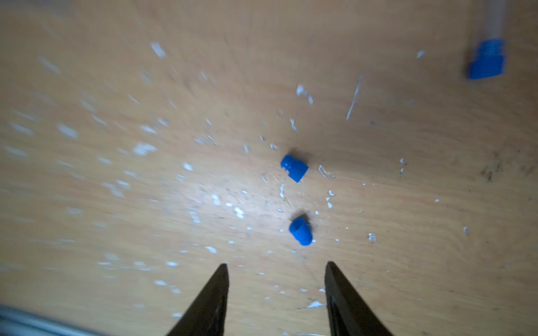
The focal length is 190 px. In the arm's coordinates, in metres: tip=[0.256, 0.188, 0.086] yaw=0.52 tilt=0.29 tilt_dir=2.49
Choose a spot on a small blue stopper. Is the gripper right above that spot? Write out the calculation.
Small blue stopper: pixel (296, 167)
Spot straight below the gripper: (283, 209)
Error right in the picture ≈ 0.010 m
Error up in the picture ≈ 0.038 m
Picture right, in the arm's axes = (cos(yaw), sin(yaw)) = (cos(0.52), sin(0.52)) = (0.868, 0.497)
Picture up, in the arm's axes = (-sin(yaw), cos(yaw)) = (-0.497, 0.868)
Move = error right × picture right + error up × picture up = 0.010 × (0.868, 0.497) + 0.038 × (-0.497, 0.868) = (-0.010, 0.038) m
New position = tip + move = (0.256, 0.188) + (-0.010, 0.038) = (0.246, 0.226) m
Length of the move = √((-0.010)² + 0.038²) = 0.039 m
Lined up (within 0.02 m)? 0.039 ≥ 0.02, so no
